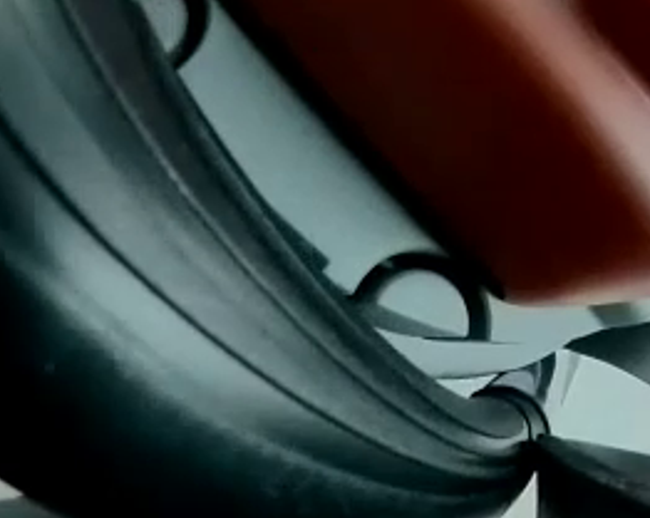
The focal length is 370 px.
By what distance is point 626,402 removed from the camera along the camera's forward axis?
631mm

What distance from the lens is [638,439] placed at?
644 mm

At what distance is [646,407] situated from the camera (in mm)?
655

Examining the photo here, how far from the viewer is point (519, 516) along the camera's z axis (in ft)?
1.70

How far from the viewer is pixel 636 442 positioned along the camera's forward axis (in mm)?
640
